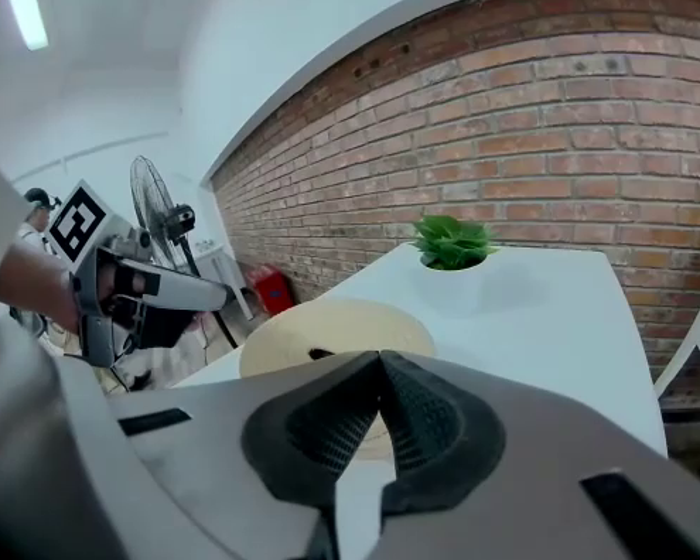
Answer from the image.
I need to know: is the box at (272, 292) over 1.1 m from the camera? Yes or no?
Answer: yes
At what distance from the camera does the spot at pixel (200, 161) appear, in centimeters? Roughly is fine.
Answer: approx. 178 cm
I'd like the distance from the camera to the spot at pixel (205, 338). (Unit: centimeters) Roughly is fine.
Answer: approx. 195 cm
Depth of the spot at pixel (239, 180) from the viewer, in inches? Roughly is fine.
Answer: approx. 62 in
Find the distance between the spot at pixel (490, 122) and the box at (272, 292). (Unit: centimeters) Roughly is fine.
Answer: approx. 153 cm
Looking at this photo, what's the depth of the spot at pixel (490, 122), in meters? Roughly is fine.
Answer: approx. 0.38 m
